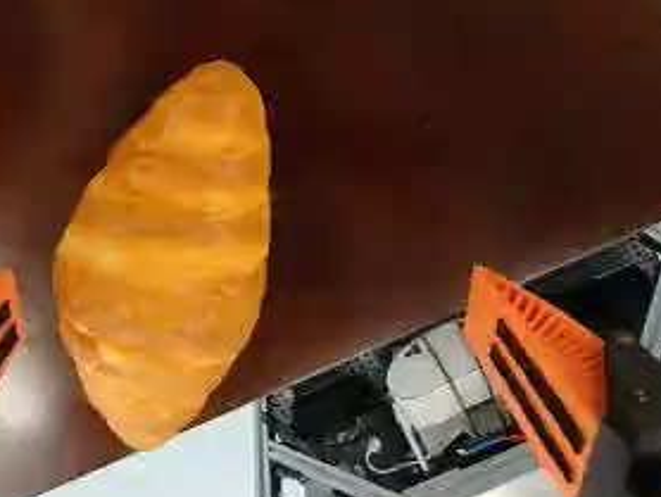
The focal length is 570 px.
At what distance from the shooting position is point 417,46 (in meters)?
0.181

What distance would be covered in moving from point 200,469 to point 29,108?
121.6cm

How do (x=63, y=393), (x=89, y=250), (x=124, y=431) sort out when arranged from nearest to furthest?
(x=89, y=250), (x=124, y=431), (x=63, y=393)

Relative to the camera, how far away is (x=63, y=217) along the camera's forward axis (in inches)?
7.52

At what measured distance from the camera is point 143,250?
0.514 ft

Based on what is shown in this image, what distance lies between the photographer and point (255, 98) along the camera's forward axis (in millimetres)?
159

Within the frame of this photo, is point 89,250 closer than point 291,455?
Yes

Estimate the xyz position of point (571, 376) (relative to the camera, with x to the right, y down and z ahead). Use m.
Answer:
(0.053, 0.028, 0.143)

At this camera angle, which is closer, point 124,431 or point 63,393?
point 124,431

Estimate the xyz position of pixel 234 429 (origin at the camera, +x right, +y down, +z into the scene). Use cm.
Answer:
(-20.4, 36.8, 121.8)

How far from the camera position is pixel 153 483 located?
1.263 m

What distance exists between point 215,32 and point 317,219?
0.074m

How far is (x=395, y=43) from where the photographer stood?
179 mm

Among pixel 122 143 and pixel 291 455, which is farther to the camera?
pixel 291 455

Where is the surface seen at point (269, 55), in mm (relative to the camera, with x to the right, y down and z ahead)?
(-19, -62, 175)

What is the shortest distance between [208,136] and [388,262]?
0.090 metres

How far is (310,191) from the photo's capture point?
199 millimetres

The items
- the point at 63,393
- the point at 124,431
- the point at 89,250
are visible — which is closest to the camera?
the point at 89,250

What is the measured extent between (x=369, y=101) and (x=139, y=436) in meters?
0.135

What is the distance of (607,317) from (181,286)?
68.1 centimetres

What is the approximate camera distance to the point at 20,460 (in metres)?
0.238

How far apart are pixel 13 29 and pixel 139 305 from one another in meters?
0.096

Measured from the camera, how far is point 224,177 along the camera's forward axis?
0.158 meters
